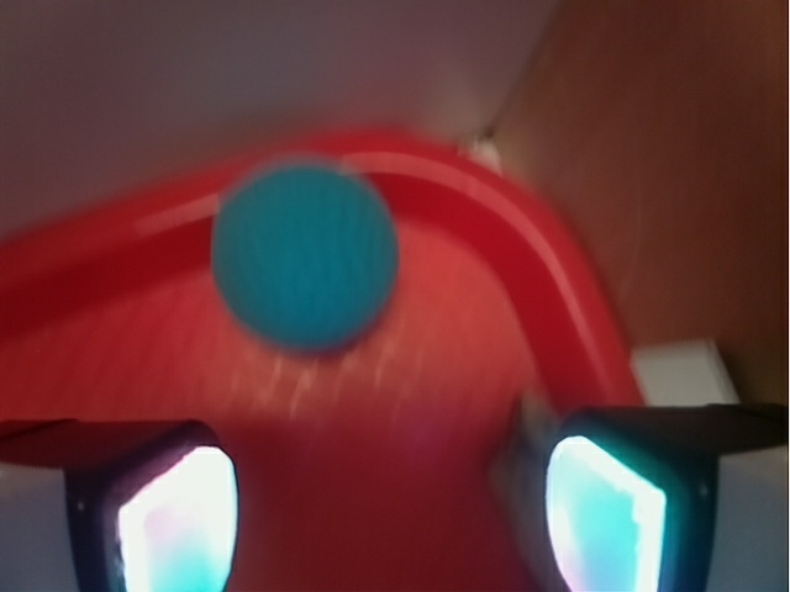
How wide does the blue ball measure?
40mm.

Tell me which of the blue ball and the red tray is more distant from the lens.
The red tray.

